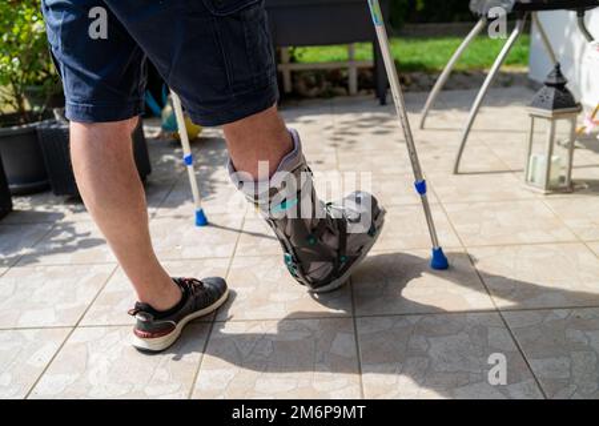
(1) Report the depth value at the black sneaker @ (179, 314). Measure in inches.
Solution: The black sneaker @ (179, 314) sits about 81.0 inches away.
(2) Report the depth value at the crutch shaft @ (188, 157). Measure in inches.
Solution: The crutch shaft @ (188, 157) sits about 100.0 inches away.
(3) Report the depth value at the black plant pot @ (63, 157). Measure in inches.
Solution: The black plant pot @ (63, 157) sits about 113.9 inches away.
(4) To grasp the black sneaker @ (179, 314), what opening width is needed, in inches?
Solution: I'd put it at 4.6 inches.
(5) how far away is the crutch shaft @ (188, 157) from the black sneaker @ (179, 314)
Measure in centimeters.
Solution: The distance is about 63.3 centimeters.
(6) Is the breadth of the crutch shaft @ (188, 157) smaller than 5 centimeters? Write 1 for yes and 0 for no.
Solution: 1
